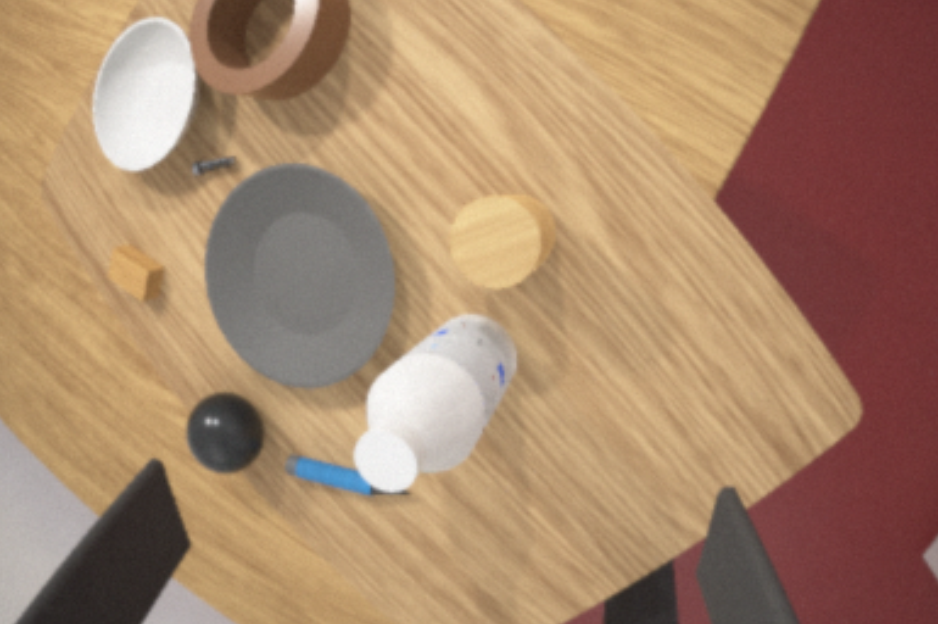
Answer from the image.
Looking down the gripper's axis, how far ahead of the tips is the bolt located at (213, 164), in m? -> 0.326 metres
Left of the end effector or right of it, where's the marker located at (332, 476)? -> left
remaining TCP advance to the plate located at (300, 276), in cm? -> 30.9 centimetres
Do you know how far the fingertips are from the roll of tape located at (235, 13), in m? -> 0.414 metres
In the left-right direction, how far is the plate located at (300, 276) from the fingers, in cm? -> 14.7 centimetres to the left
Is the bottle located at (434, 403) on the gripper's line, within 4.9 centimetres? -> no
